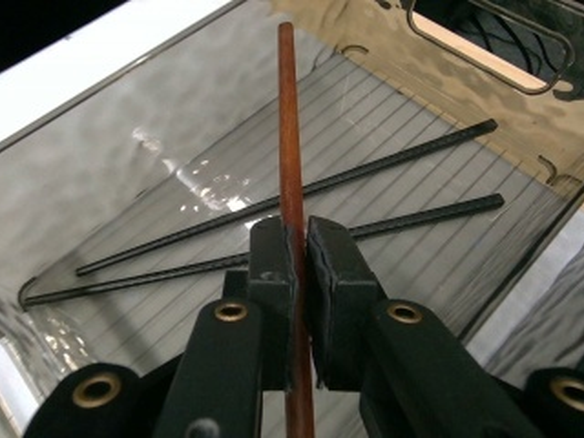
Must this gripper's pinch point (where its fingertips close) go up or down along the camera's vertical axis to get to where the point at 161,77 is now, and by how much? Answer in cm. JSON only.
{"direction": "up", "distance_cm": 7.0}

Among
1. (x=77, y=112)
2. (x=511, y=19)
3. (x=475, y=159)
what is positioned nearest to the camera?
(x=77, y=112)

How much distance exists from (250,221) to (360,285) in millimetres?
137

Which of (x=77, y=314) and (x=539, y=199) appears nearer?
(x=77, y=314)

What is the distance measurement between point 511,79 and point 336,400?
18.0cm

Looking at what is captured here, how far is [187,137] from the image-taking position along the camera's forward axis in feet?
0.689

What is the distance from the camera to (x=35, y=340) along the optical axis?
16.6 cm

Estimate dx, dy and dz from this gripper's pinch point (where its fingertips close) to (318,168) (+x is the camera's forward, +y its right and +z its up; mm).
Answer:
(109, 16, 34)

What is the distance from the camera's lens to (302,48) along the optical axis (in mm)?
235

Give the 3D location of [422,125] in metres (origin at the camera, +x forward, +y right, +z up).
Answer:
(0.238, 0.075, 0.055)

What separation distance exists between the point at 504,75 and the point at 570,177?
0.199 feet

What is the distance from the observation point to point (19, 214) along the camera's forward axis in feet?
0.524

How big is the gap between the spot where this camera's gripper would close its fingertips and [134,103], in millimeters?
106

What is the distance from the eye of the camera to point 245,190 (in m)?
0.214

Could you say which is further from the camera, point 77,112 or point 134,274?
point 134,274

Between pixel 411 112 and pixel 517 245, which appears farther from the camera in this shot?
pixel 411 112

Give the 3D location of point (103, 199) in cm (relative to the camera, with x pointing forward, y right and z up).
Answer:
(19.2, -9.5, 1.0)

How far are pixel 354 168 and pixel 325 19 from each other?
0.092 metres

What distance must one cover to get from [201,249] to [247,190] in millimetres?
41

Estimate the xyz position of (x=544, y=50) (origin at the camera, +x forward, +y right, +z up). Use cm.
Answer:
(19.5, 11.7, 7.8)

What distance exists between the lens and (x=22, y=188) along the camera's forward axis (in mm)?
153

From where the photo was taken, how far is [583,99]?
0.638 ft

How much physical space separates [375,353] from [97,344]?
0.503 feet

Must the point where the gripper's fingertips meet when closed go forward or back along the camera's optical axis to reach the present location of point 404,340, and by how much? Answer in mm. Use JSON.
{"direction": "back", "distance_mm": 49}

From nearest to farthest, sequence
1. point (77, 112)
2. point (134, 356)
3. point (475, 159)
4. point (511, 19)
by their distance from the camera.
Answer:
point (77, 112) < point (134, 356) < point (511, 19) < point (475, 159)

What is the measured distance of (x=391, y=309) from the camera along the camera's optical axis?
72 millimetres

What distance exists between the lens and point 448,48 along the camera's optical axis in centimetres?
22.7
